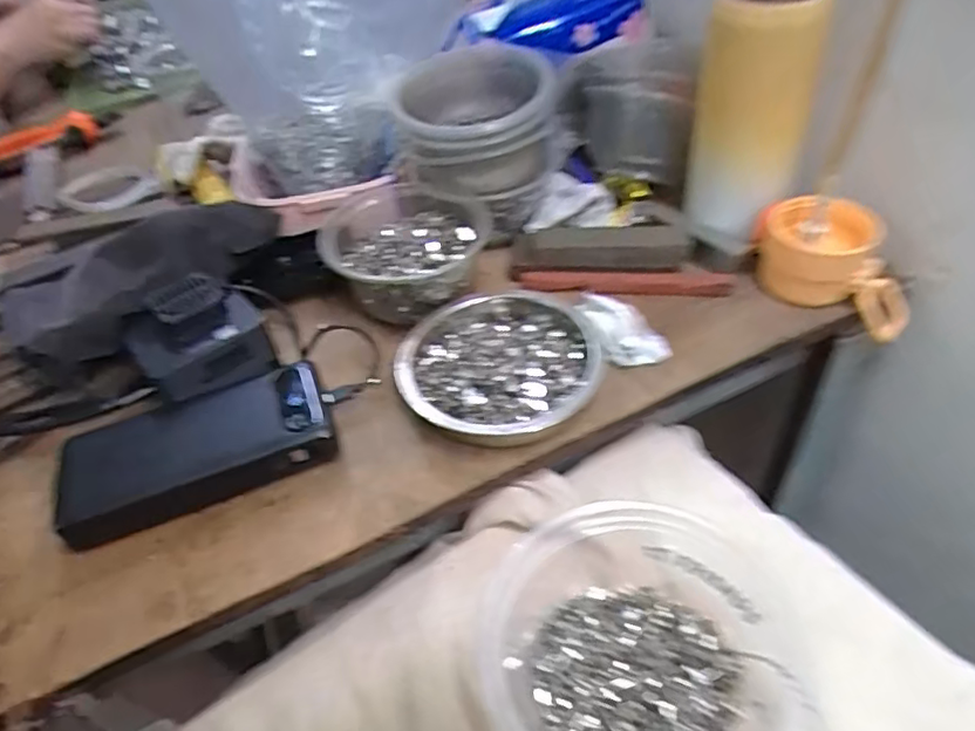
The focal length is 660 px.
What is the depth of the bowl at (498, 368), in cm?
42.0
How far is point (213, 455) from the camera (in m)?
0.38
